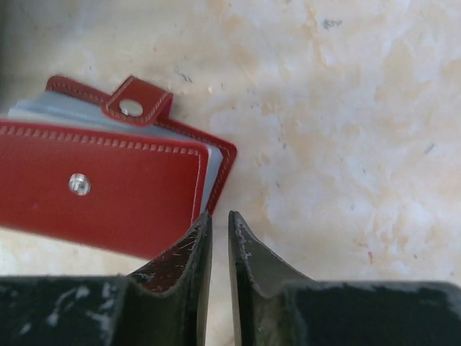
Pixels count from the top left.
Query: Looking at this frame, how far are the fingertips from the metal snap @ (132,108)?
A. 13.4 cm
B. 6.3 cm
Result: B. 6.3 cm
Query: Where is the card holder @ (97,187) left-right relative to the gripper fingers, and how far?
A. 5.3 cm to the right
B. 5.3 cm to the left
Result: B. 5.3 cm to the left
